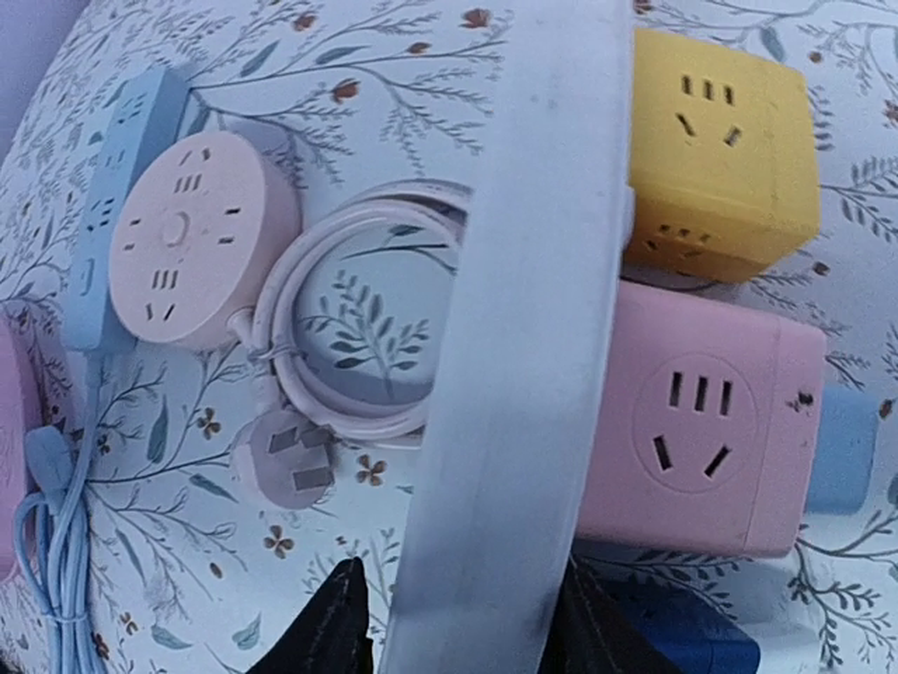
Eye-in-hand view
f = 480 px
1. If this photo were flipped top-to-bottom, would the white power strip at (519, 351) be to the right or left of the pink cube at (702, 414)?
(A) right (B) left
B
2. For a loop over y counting down from height-1 in top-left-origin pixel coordinates, which is reached first, the white power strip at (519, 351) or the yellow cube at (723, 148)?
(A) the yellow cube (B) the white power strip
B
3. Cutting the photo along a vertical line between the pink cube at (702, 414) and the white power strip at (519, 351), which half, right or left, would the pink cube at (702, 414) end up in?
(A) left (B) right
B
4. If the gripper shifted slightly right, as seen from its camera, would its distance to the yellow cube at (723, 148) become smaller or larger?
(A) smaller (B) larger
A
5. If you swept your eyes down from the top edge of the picture, which of the pink cube at (702, 414) or the yellow cube at (723, 148) would you come to first?
(A) the pink cube (B) the yellow cube
B
